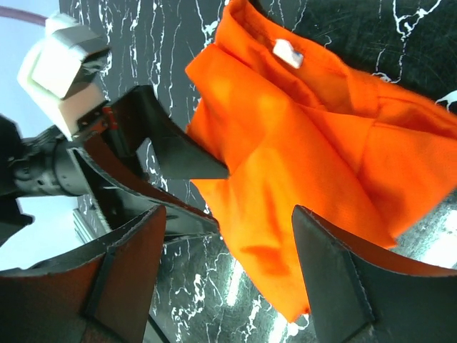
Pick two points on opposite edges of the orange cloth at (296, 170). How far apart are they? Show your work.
Physical size: about 20.1 cm
Opposite edges: (197, 107), (398, 235)
Apparent size = sqrt((398 - 197)^2 + (235 - 107)^2) = 238 px
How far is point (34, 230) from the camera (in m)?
0.795
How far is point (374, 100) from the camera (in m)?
0.175
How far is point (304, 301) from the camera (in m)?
0.216
